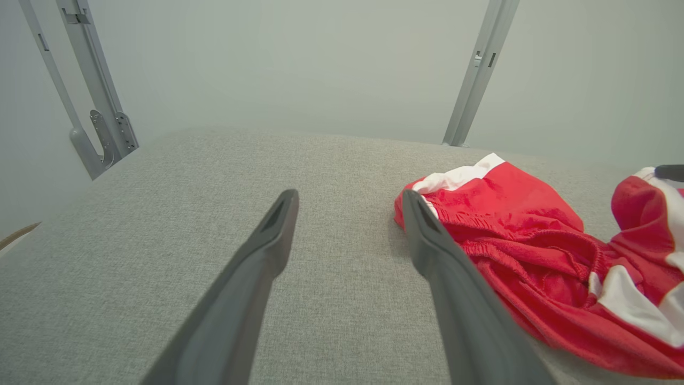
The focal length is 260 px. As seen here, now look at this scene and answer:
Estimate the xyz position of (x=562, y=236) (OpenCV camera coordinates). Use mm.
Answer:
(210, 51, 242)

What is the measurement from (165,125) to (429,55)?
791mm

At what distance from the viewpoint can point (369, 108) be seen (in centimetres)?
74.7

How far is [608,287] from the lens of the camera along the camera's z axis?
195 millimetres

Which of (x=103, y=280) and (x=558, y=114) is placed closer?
(x=103, y=280)

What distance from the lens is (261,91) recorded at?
0.725m

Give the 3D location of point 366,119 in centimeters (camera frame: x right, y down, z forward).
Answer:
(7.1, -18.6, 76.5)

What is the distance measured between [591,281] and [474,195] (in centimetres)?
13.8

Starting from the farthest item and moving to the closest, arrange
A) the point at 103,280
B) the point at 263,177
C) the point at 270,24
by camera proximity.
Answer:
the point at 270,24
the point at 263,177
the point at 103,280

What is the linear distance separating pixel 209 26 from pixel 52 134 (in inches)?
18.02

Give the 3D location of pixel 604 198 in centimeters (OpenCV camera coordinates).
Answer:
(39.1, 2.4, 37.3)

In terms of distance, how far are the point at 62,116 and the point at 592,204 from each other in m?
1.101

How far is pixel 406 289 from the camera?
22.6 cm

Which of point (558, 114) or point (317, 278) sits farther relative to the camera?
point (558, 114)

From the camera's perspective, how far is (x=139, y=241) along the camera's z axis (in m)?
0.247

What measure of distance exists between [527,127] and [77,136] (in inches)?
49.19

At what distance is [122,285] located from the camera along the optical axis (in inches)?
8.28

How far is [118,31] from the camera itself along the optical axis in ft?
2.100

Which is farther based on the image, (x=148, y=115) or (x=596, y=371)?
(x=148, y=115)

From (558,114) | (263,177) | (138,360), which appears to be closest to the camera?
(138,360)

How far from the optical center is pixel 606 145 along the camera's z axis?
0.798m

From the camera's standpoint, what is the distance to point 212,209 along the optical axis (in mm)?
286

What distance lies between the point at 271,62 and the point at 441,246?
0.728 m
